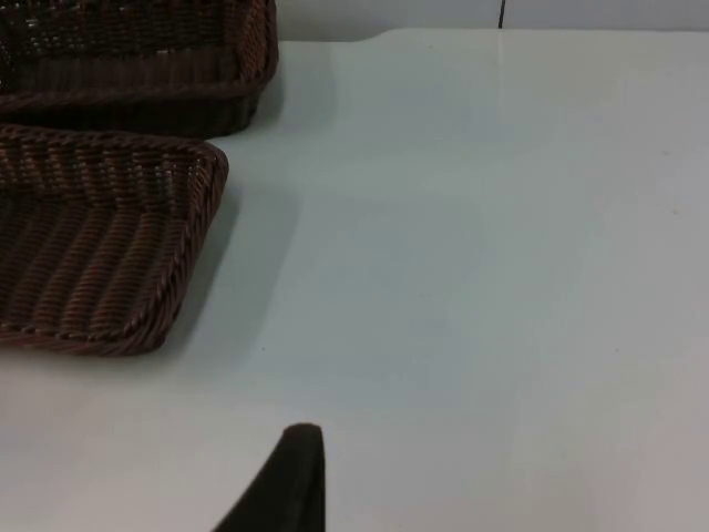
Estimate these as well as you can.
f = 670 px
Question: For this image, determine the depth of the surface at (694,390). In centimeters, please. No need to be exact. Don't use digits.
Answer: forty-four centimetres

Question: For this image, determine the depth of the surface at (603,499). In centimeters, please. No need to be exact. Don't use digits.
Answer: thirty-nine centimetres

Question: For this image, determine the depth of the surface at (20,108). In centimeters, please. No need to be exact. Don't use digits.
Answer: fifty-five centimetres

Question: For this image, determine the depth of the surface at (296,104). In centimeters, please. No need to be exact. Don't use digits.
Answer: sixty-five centimetres

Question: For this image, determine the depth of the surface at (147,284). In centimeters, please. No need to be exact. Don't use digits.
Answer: fifty centimetres

